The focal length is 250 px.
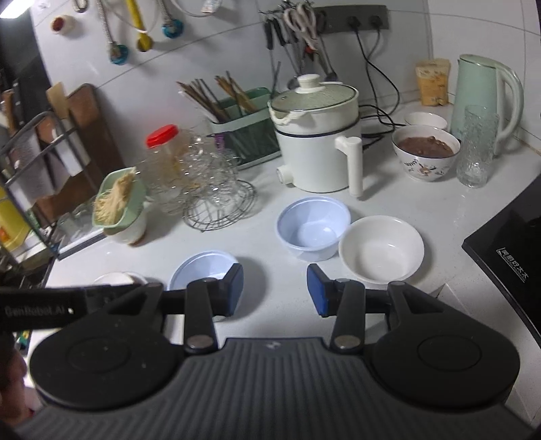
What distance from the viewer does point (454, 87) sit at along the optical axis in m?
0.655

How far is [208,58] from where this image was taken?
1.800ft

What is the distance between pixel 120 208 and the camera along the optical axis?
1.421ft

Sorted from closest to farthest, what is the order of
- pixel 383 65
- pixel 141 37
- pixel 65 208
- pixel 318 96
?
pixel 318 96
pixel 141 37
pixel 65 208
pixel 383 65

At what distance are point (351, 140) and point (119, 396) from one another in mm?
398

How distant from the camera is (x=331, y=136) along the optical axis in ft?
1.324

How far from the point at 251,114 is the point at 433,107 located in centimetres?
66.2

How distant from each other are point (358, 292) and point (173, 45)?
26.51 inches

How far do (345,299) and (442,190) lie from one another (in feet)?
1.508

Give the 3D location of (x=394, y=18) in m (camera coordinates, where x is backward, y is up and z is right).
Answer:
(-0.568, 0.618, 0.394)

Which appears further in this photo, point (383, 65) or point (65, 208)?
point (383, 65)

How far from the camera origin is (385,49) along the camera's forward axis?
63.3 centimetres

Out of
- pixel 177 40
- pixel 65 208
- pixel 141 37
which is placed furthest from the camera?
pixel 65 208

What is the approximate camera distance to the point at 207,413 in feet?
0.106

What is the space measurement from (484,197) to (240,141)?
57.0cm

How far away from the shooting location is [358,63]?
645 mm

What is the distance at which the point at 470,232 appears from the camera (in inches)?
12.85

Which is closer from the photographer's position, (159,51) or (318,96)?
(318,96)

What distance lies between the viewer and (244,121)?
562 mm

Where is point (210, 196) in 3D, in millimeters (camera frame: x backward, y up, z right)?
(-447, 21, -117)

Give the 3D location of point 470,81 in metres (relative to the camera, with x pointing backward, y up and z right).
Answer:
(-0.375, 0.283, 0.442)

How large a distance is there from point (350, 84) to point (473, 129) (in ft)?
1.436

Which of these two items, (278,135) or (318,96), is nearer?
(318,96)
